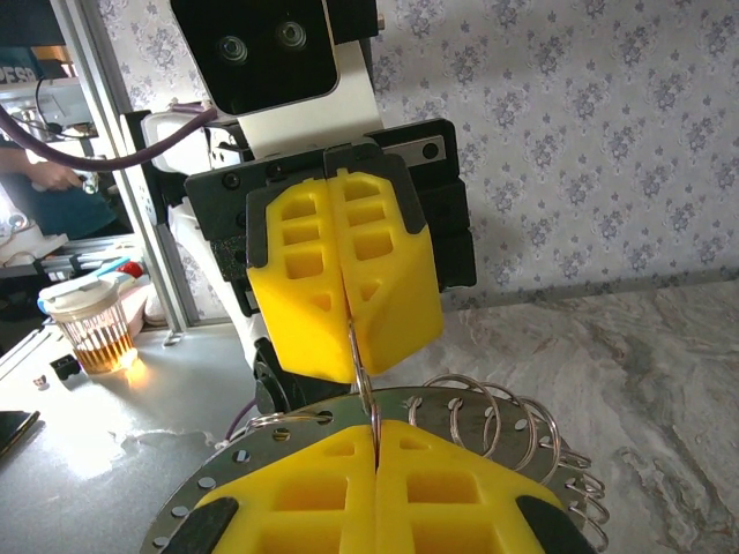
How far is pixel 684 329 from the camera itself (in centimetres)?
60.9

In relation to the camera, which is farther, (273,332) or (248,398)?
(248,398)

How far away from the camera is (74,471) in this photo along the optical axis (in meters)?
0.502

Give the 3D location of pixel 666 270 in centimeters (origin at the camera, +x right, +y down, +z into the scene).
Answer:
(50.6, -1.2, 76.5)

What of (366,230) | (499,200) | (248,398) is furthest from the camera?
(499,200)

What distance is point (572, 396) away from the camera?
0.522m

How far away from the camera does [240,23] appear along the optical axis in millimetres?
132

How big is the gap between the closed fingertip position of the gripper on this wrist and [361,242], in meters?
0.054

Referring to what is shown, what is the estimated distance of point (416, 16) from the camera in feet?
1.939

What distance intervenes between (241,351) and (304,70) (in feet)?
1.937

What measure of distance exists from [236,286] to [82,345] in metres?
0.590

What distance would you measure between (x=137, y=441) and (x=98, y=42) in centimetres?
51.6

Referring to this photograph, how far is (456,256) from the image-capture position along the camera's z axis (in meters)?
0.181

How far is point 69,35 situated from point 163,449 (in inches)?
20.93

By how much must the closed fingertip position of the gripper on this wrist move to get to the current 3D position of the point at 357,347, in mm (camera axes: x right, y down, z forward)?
(-4, -19, 10)

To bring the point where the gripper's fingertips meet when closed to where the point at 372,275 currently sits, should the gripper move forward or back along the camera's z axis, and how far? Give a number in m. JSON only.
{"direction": "forward", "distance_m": 0.019}

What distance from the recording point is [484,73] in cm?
62.1

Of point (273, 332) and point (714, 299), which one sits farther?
point (714, 299)

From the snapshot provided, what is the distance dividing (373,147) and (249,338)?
0.312 metres

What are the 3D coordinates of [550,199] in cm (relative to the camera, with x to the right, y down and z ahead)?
(28.0, -12.3, 70.3)

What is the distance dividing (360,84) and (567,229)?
649mm

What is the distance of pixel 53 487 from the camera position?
48.5cm

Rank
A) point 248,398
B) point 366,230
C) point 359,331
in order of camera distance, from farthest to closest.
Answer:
point 248,398 → point 366,230 → point 359,331

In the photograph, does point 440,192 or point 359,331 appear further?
point 440,192

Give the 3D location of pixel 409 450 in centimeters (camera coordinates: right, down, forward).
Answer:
(0.7, 3.1, 8.0)

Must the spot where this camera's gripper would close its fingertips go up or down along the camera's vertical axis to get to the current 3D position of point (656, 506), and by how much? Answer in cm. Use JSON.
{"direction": "down", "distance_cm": 16.6}

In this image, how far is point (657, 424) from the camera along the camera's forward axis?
471 millimetres
